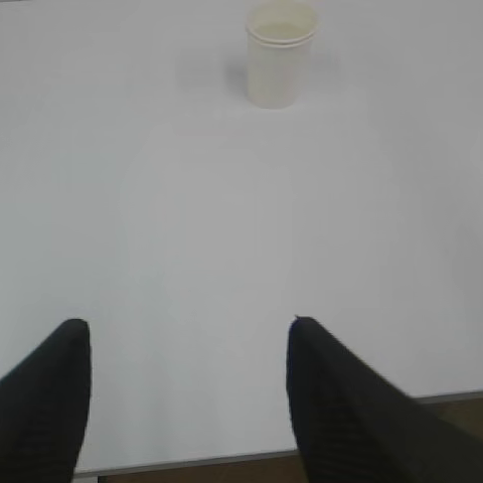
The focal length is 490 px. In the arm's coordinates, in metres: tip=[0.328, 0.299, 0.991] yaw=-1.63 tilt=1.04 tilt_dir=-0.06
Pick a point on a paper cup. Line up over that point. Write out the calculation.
Paper cup: pixel (281, 52)
Where the gripper would land: below the image
Error right in the image ≈ 0.077 m
Error up in the image ≈ 0.307 m
Image right, in the arm's axes = (cos(yaw), sin(yaw)) = (cos(-1.63), sin(-1.63)) = (-0.059, -0.998)
Image up, in the arm's axes = (-sin(yaw), cos(yaw)) = (0.998, -0.059)
Move = error right × image right + error up × image up = 0.077 × (-0.059, -0.998) + 0.307 × (0.998, -0.059) = (0.302, -0.095) m
Target = tip + move = (0.328, 0.299) + (0.302, -0.095) = (0.630, 0.204) m
Length of the move = √(0.302² + (-0.095)²) = 0.317 m
Lined up before the move (within 0.02 m)? 0.317 ≥ 0.02, so no
